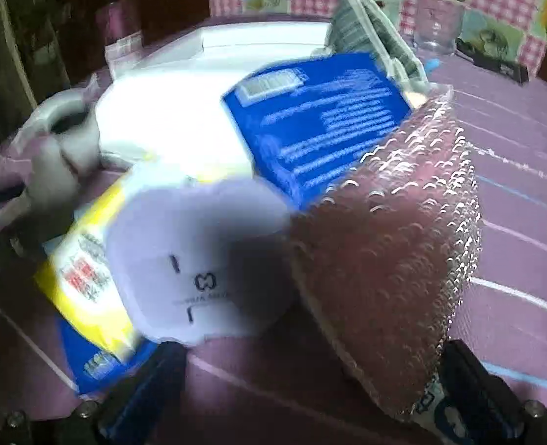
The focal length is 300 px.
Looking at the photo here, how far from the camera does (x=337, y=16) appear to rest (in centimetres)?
17.5

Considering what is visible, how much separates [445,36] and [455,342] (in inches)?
18.90

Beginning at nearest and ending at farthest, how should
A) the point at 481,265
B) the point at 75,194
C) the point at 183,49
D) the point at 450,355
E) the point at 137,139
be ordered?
the point at 450,355 < the point at 481,265 < the point at 137,139 < the point at 75,194 < the point at 183,49

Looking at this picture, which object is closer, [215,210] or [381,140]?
[215,210]

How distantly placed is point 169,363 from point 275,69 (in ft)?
0.454

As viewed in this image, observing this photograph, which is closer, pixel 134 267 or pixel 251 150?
pixel 134 267

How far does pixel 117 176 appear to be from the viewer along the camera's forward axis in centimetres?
20.7

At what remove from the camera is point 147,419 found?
0.072 meters

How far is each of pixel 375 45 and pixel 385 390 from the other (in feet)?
0.632

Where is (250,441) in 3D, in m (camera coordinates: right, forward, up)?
(-0.011, 0.087, -0.077)

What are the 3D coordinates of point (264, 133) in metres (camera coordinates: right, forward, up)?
(-0.005, 0.128, 0.039)

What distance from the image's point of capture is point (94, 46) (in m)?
0.965

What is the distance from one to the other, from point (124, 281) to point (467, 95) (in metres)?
0.358

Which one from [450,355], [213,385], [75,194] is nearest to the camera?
[450,355]

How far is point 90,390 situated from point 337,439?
4.16 inches

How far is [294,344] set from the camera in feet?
0.367

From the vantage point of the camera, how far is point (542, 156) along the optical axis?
188 mm

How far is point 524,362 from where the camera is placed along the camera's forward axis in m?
0.087

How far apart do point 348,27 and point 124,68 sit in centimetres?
32.5

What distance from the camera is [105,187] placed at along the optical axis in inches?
7.86

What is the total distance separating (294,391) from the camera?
0.099m

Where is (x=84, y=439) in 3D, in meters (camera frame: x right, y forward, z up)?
(-0.048, 0.047, -0.049)

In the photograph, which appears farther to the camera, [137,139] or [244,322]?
[137,139]
